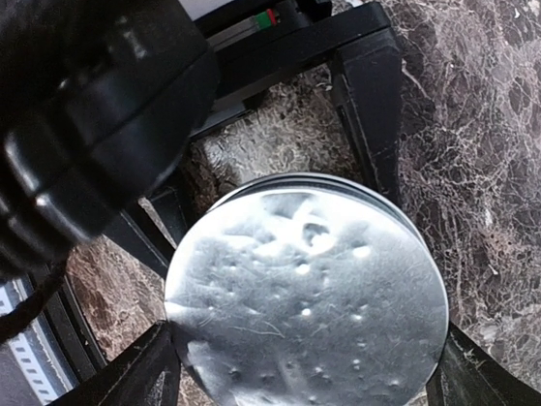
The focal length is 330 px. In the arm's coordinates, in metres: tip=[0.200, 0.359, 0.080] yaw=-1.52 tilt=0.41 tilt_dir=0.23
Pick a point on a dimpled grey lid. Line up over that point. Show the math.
Dimpled grey lid: pixel (305, 300)
Where the gripper would land: (301, 342)
Error right in the picture ≈ 0.002 m
Error up in the picture ≈ 0.019 m
Picture right, in the arm's axes = (cos(yaw), sin(yaw)) = (cos(-1.52), sin(-1.52)) = (0.051, -0.999)
Picture up, in the arm's axes = (-sin(yaw), cos(yaw)) = (0.999, 0.051)
Move = error right × picture right + error up × picture up = 0.002 × (0.051, -0.999) + 0.019 × (0.999, 0.051) = (0.019, -0.001) m
New position = tip + move = (0.200, 0.359) + (0.019, -0.001) = (0.219, 0.358) m
Length of the move = √(0.019² + (-0.001)²) = 0.019 m
Lined up before the move (within 0.02 m)? 0.019 < 0.02, so yes
